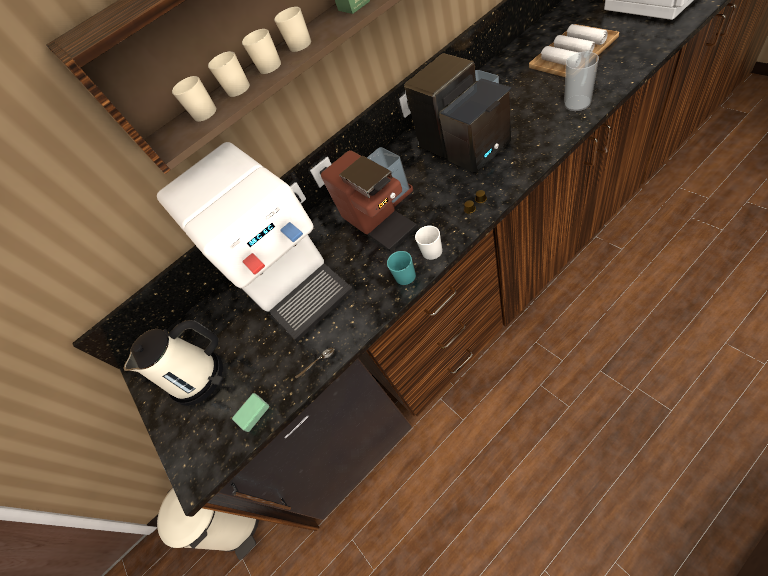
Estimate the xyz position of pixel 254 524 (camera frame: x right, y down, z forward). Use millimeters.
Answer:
(-580, 1060, 1882)

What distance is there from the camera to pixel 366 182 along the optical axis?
1.22 metres

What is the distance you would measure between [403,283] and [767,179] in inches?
84.62

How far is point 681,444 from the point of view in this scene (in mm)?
1629

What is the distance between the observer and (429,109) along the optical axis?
1398 millimetres

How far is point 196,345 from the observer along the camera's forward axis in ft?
4.57

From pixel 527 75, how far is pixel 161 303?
5.342 ft

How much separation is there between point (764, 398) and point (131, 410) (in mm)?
2433

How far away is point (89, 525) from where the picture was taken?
1.73 metres

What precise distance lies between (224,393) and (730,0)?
234.9 cm

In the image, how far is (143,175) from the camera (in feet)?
3.88

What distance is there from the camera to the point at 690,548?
4.784ft

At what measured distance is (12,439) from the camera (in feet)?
4.39

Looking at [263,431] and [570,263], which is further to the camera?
[570,263]

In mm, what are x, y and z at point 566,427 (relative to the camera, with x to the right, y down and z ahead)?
(770, 589, 1773)

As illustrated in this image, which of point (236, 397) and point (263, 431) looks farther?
point (236, 397)

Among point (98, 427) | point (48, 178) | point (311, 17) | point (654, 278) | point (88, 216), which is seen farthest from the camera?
point (654, 278)

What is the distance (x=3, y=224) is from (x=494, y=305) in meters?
1.62

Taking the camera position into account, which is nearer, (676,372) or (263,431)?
(263,431)

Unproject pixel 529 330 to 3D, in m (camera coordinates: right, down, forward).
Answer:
(0.711, 0.208, 2.053)

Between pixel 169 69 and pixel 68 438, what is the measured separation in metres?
1.28

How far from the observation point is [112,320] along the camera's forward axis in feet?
4.34

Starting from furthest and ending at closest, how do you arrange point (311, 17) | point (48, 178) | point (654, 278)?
1. point (654, 278)
2. point (311, 17)
3. point (48, 178)
